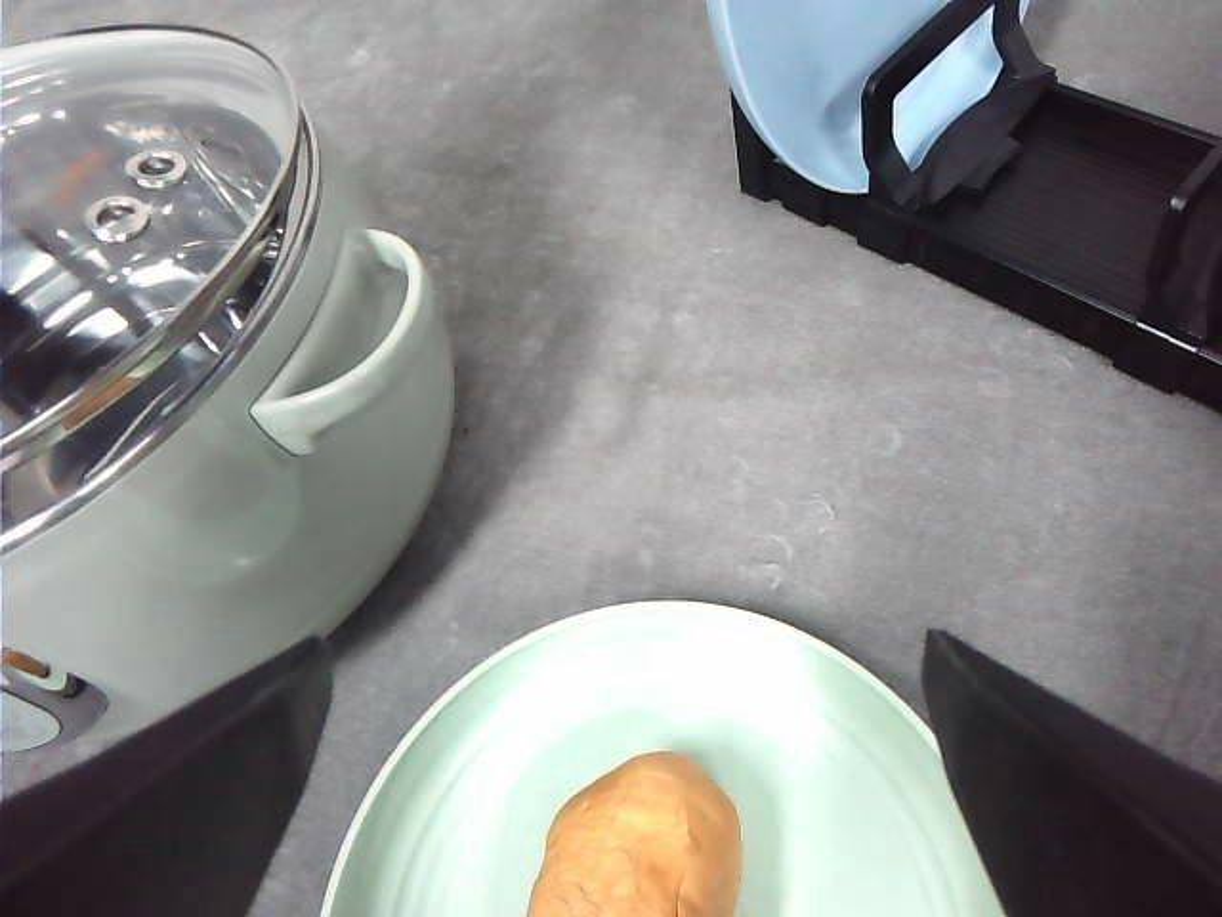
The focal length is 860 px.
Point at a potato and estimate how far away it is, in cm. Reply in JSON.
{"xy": [646, 845], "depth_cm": 22.5}
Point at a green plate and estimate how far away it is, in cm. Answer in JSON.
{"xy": [854, 831], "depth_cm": 26.4}
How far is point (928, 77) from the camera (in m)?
0.389
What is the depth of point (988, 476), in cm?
32.2
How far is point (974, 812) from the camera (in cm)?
10.3
